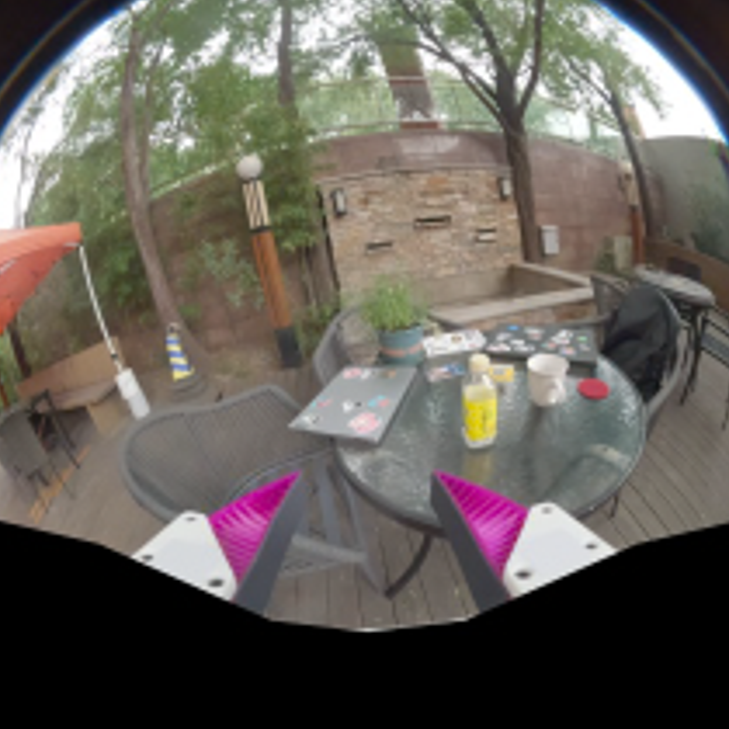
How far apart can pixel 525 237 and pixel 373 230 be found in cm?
207.0

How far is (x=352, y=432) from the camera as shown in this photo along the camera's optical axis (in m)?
0.605

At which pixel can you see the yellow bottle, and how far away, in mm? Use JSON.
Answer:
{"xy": [480, 411], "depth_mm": 495}

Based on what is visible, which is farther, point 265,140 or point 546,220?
point 546,220

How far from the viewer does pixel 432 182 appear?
10.399 ft

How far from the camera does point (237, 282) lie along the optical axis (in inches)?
105.84

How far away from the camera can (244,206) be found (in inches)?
98.14

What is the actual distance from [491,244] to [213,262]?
10.852 ft

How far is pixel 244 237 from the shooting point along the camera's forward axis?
261.8cm

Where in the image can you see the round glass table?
(397, 473)

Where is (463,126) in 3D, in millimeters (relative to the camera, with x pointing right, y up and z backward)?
(1281, 3095, -2863)

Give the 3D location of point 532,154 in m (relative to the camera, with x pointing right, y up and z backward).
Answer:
(2.285, 2.843, -2.860)

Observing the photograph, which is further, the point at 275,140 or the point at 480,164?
the point at 480,164

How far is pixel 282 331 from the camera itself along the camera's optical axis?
110.64 inches

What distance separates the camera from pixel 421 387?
0.778m

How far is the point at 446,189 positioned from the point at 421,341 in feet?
10.663

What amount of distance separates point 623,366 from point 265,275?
8.740 ft

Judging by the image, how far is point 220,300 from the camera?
287.4cm
